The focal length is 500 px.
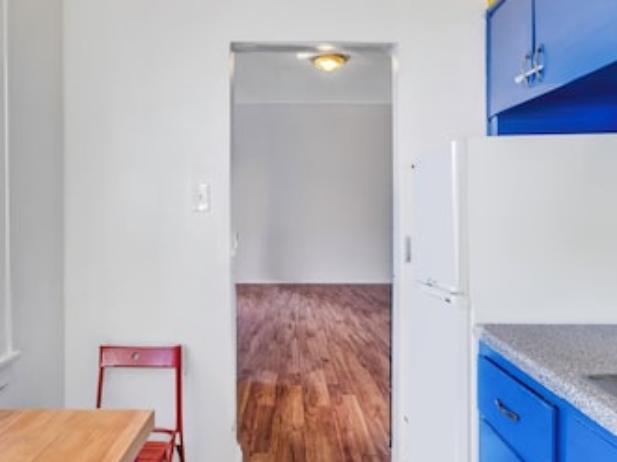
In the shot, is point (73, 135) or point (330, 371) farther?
point (330, 371)

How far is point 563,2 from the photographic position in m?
1.63

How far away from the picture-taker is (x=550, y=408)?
1261mm

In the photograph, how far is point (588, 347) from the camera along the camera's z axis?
1458 millimetres

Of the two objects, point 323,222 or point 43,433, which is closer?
point 43,433

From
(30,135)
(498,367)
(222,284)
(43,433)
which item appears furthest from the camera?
(222,284)

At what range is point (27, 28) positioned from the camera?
6.37ft

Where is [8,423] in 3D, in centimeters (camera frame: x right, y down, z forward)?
(-77, 49, 128)

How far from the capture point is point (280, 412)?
3.34 m

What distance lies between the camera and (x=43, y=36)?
2.08 m

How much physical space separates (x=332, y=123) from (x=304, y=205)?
4.23 ft

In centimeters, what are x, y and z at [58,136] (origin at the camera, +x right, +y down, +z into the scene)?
(-115, -44, 224)

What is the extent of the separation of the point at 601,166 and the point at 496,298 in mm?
546

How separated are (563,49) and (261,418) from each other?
266cm

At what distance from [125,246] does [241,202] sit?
5.02 metres

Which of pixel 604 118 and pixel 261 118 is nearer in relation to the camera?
pixel 604 118

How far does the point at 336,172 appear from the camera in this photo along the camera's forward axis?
7467 millimetres

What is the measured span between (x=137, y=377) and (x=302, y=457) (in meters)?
1.01

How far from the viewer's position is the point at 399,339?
7.95 feet

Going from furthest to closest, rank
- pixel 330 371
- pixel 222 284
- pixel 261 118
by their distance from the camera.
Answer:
pixel 261 118, pixel 330 371, pixel 222 284

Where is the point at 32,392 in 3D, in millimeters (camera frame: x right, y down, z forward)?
(-1135, 655, 2039)

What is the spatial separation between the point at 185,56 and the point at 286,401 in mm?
2390

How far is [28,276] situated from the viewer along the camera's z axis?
200cm
